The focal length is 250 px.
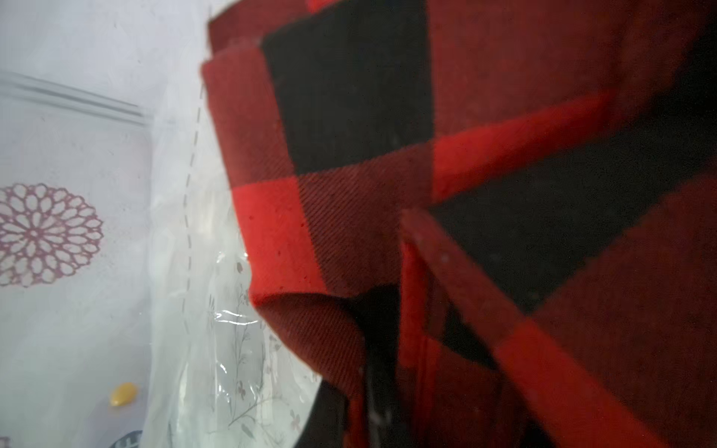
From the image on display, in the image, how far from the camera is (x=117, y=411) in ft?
1.246

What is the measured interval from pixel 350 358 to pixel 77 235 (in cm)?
67.7

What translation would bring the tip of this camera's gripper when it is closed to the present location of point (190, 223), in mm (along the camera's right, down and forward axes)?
(-222, -46, 240)

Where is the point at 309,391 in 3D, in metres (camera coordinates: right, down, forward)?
(-0.028, 0.096, 0.150)

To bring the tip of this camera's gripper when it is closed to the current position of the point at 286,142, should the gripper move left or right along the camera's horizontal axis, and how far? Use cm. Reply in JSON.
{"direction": "left", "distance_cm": 1.7}

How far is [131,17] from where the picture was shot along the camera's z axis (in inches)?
14.13

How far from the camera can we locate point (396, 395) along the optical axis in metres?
0.071

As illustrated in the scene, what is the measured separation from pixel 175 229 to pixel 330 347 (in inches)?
16.42

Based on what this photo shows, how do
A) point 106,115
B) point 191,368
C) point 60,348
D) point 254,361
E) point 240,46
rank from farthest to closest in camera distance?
point 106,115, point 60,348, point 191,368, point 254,361, point 240,46

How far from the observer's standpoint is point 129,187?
1.798ft

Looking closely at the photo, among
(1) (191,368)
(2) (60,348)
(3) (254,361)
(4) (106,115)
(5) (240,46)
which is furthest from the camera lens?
(4) (106,115)

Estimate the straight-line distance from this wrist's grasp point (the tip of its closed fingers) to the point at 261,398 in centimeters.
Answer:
14.2

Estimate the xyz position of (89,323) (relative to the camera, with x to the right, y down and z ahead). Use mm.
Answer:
(-511, 186, 479)

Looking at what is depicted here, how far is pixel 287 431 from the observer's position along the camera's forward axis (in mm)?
166

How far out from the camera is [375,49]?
49 millimetres

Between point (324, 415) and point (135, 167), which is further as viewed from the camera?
point (135, 167)

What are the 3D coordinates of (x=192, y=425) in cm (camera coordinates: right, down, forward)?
(-20.6, 24.3, 31.6)

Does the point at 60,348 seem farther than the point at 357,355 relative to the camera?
Yes

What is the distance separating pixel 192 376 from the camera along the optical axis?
0.322m

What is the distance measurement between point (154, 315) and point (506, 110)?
26.38 inches

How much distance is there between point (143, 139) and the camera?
0.574 metres

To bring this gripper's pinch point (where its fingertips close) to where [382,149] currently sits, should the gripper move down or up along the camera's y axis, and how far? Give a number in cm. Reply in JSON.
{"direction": "up", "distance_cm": 6.5}

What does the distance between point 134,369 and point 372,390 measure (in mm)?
683

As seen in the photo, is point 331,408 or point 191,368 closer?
point 331,408

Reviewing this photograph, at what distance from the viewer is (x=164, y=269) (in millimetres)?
444

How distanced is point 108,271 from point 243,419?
506 mm

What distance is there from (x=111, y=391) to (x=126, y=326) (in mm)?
111
